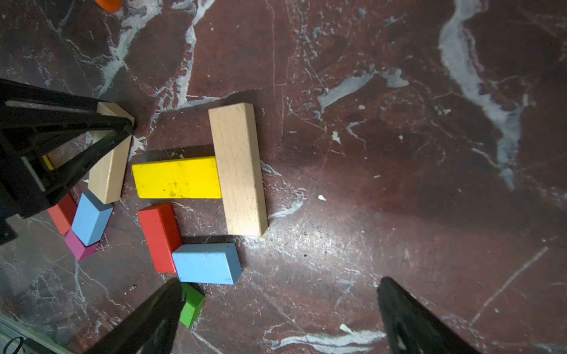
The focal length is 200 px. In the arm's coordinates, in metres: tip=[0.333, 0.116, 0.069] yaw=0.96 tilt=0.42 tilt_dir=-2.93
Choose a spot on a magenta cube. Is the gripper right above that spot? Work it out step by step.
Magenta cube: pixel (81, 251)
Spot straight below the gripper: (305, 231)
Gap right in the image ≈ -0.266 m
Gap up in the image ≈ -0.063 m
Image right, in the arm's axes = (cos(yaw), sin(yaw)) = (cos(0.96), sin(0.96)) = (0.574, 0.819)
Image up, in the arm's axes = (-sin(yaw), cos(yaw)) = (-0.819, 0.574)
Move = gap right × image right + gap up × image up = -0.266 × (0.574, 0.819) + (-0.063) × (-0.819, 0.574) = (-0.101, -0.254) m
Target = tip + move = (0.333, 0.116) + (-0.101, -0.254) = (0.232, -0.138) m
Length of the move = √((-0.101)² + (-0.254)²) = 0.273 m
Lined up (within 0.02 m)? 0.273 ≥ 0.02, so no
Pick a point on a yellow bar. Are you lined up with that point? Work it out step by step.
Yellow bar: pixel (187, 177)
Spot straight below the gripper: (305, 231)
Gap right in the image ≈ -0.093 m
Gap up in the image ≈ 0.035 m
Image right, in the arm's axes = (cos(yaw), sin(yaw)) = (cos(0.96), sin(0.96)) = (0.574, 0.819)
Image up, in the arm's axes = (-sin(yaw), cos(yaw)) = (-0.819, 0.574)
Move = gap right × image right + gap up × image up = -0.093 × (0.574, 0.819) + 0.035 × (-0.819, 0.574) = (-0.082, -0.056) m
Target = tip + move = (0.333, 0.116) + (-0.082, -0.056) = (0.251, 0.060) m
Length of the move = √((-0.082)² + (-0.056)²) = 0.099 m
Lined up (within 0.02 m)? 0.099 ≥ 0.02, so no
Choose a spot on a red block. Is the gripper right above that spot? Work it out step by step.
Red block: pixel (158, 223)
Spot straight below the gripper: (305, 231)
Gap right in the image ≈ -0.132 m
Gap up in the image ≈ -0.008 m (as if seen from straight overhead; perspective puts the point's pixel above the landing spot)
Image right, in the arm's axes = (cos(yaw), sin(yaw)) = (cos(0.96), sin(0.96)) = (0.574, 0.819)
Image up, in the arm's axes = (-sin(yaw), cos(yaw)) = (-0.819, 0.574)
Move = gap right × image right + gap up × image up = -0.132 × (0.574, 0.819) + (-0.008) × (-0.819, 0.574) = (-0.069, -0.113) m
Target = tip + move = (0.333, 0.116) + (-0.069, -0.113) = (0.264, 0.003) m
Length of the move = √((-0.069)² + (-0.113)²) = 0.132 m
Lined up (within 0.02 m)? 0.132 ≥ 0.02, so no
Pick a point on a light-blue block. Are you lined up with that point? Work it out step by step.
Light-blue block: pixel (207, 263)
Spot straight below the gripper: (305, 231)
Gap right in the image ≈ -0.081 m
Gap up in the image ≈ -0.035 m
Image right, in the arm's axes = (cos(yaw), sin(yaw)) = (cos(0.96), sin(0.96)) = (0.574, 0.819)
Image up, in the arm's axes = (-sin(yaw), cos(yaw)) = (-0.819, 0.574)
Move = gap right × image right + gap up × image up = -0.081 × (0.574, 0.819) + (-0.035) × (-0.819, 0.574) = (-0.018, -0.086) m
Target = tip + move = (0.333, 0.116) + (-0.018, -0.086) = (0.315, 0.030) m
Length of the move = √((-0.018)² + (-0.086)²) = 0.088 m
Lined up (within 0.02 m)? 0.088 ≥ 0.02, so no
